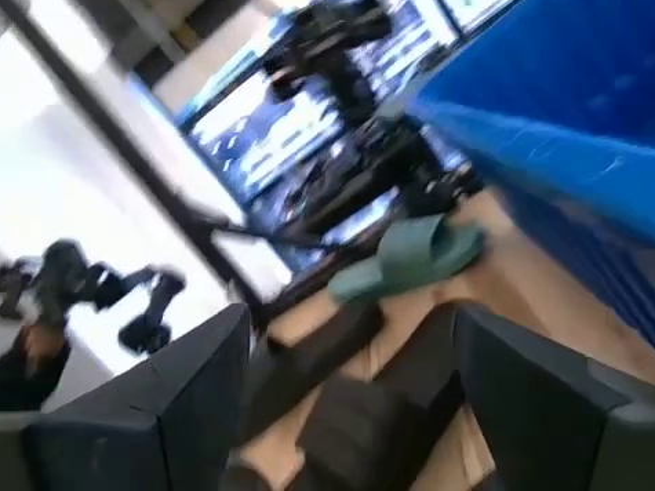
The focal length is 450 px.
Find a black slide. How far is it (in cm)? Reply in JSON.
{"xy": [378, 421], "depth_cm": 35.2}
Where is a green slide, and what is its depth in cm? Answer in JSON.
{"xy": [426, 248], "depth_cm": 56.6}
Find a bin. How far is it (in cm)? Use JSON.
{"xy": [589, 98], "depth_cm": 51.2}
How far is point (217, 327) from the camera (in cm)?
9.0
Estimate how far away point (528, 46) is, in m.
0.50
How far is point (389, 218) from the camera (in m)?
0.83
